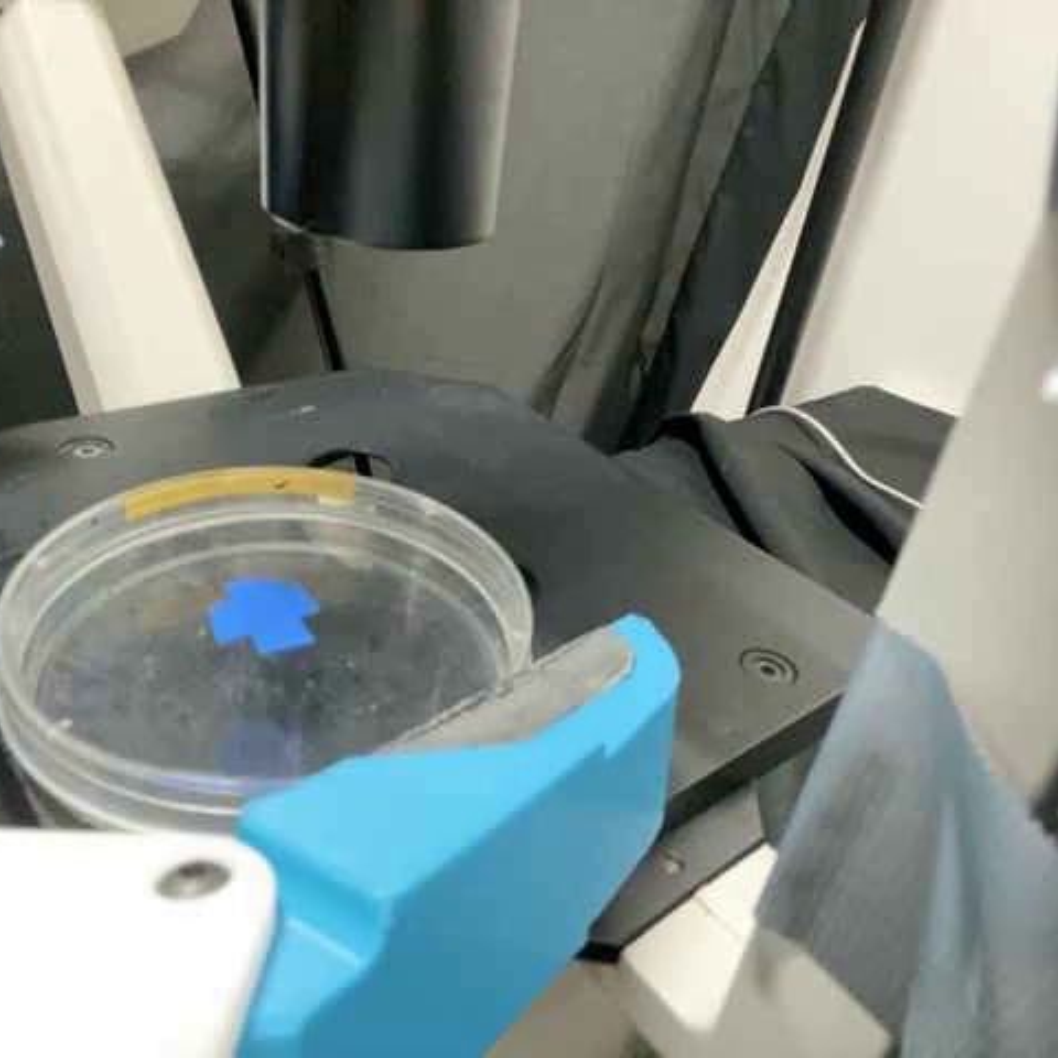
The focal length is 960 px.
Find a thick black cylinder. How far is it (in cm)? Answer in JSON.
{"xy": [386, 93], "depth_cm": 16.6}
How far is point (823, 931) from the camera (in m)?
0.12
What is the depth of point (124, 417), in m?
0.28
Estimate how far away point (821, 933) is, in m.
0.13
